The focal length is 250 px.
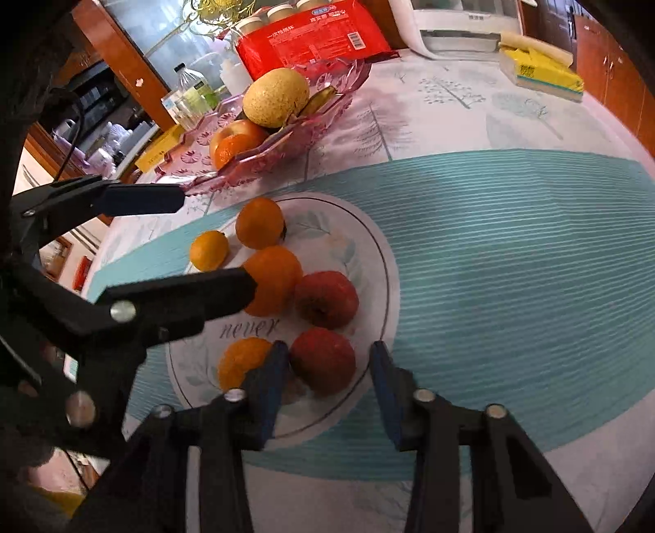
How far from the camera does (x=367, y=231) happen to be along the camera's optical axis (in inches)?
6.69

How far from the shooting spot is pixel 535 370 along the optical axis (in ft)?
0.306

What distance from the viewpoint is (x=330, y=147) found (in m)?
0.235

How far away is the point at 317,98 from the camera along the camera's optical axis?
8.63 inches

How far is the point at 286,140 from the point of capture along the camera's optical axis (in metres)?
0.154

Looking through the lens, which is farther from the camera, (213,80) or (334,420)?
(213,80)

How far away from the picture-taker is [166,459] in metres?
0.043

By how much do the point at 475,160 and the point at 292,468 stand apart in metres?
0.261

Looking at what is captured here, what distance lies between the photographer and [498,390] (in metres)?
0.098

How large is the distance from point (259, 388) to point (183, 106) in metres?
0.747

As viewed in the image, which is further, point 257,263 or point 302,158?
point 302,158

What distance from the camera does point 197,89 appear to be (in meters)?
0.422

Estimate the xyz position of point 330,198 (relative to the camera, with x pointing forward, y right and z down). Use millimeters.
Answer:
(197, 1, -69)

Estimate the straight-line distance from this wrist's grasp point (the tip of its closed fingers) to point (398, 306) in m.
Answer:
0.046

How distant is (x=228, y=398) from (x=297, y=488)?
9.0 centimetres

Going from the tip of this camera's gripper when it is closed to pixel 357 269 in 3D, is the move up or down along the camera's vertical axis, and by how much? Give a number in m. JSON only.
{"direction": "up", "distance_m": 0.044}

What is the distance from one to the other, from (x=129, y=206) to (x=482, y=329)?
0.209 m

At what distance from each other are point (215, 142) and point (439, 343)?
0.271 metres

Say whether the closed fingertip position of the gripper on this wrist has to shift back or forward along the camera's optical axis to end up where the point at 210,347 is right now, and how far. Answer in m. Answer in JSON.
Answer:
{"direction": "forward", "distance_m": 0.041}

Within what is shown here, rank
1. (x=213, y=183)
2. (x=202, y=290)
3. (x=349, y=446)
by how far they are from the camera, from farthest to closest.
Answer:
(x=213, y=183), (x=349, y=446), (x=202, y=290)

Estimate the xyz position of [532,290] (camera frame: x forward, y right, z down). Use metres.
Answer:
(0.112, 0.121, 0.005)

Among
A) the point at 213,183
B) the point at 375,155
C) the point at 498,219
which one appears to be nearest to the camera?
the point at 498,219

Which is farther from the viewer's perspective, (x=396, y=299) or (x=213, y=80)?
(x=213, y=80)

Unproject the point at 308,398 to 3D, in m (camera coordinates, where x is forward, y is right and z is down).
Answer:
(0.131, -0.012, 0.066)

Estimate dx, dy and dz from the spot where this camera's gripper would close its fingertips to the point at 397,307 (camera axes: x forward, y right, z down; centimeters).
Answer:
(1.0, 3.8, -2.2)

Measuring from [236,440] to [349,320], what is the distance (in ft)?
0.286

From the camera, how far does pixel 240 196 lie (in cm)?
24.8
